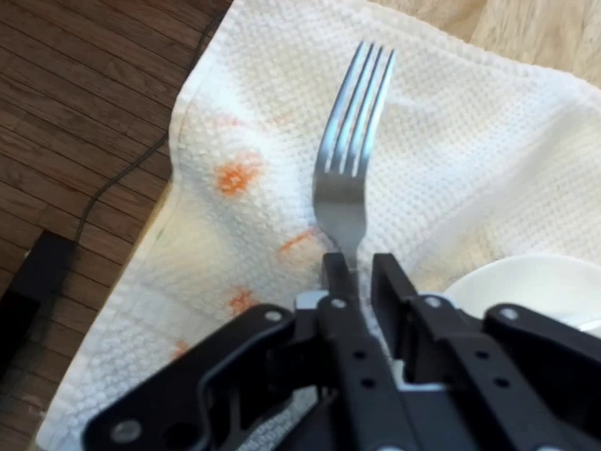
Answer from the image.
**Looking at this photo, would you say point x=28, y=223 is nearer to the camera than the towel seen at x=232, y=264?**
nope

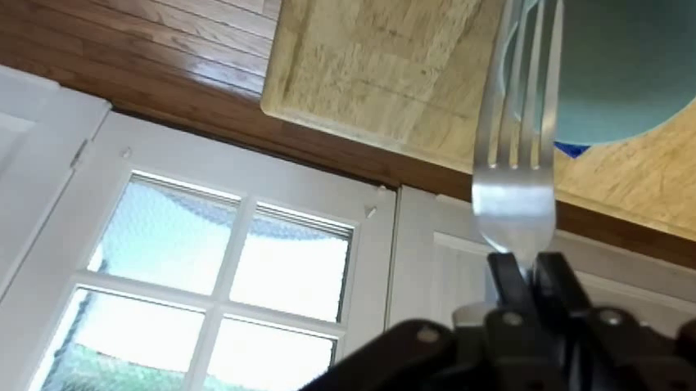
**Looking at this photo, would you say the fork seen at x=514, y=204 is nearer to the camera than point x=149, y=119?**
yep

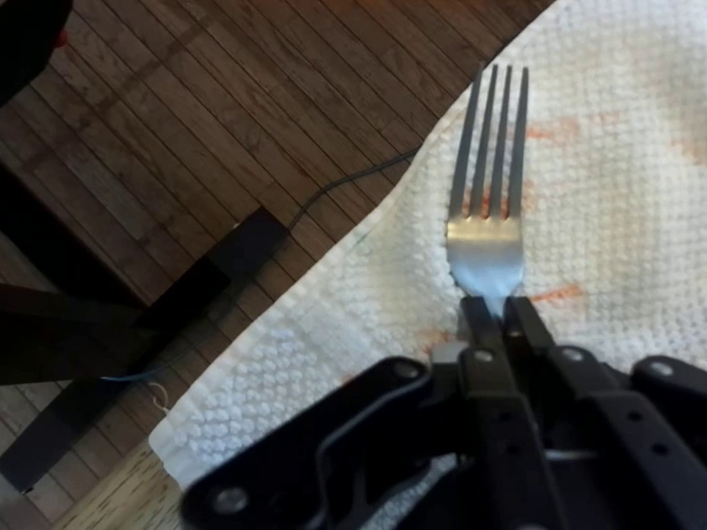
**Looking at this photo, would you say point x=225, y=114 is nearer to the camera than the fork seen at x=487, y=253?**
nope

